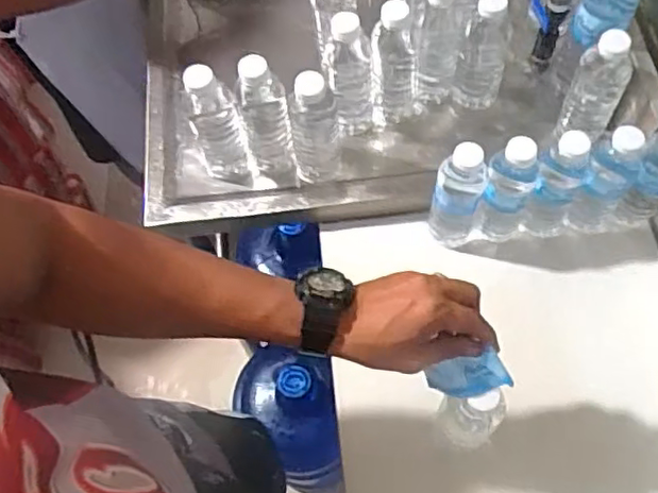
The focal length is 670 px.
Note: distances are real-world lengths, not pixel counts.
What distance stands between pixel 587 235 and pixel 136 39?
0.77m

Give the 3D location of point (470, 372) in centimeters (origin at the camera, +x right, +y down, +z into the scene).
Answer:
(12.6, 11.3, 59.3)

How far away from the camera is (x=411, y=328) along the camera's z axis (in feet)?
1.81

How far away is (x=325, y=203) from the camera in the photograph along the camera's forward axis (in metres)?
0.84

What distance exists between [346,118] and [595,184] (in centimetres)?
32.1

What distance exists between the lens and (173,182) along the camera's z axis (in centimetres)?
86.3

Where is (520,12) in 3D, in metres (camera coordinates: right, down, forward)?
(0.284, -0.347, 0.982)

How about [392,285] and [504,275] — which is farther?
[504,275]

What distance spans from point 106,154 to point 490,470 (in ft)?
3.11

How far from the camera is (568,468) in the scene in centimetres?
72.8

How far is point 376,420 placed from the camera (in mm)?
754

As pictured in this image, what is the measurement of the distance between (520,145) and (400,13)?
19.9 cm

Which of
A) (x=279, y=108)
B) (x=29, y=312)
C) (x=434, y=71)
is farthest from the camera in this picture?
(x=434, y=71)

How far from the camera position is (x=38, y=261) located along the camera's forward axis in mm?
488

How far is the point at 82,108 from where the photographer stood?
115.9cm

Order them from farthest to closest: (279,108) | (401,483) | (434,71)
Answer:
(434,71) → (279,108) → (401,483)

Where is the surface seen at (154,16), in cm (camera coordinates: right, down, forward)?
(-25.5, -33.7, 99.3)

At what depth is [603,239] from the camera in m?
0.84

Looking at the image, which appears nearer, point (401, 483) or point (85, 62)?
point (401, 483)

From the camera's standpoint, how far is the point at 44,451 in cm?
37.0

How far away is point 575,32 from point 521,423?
1.532 ft

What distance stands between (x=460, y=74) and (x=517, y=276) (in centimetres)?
26.8

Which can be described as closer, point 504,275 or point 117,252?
point 117,252
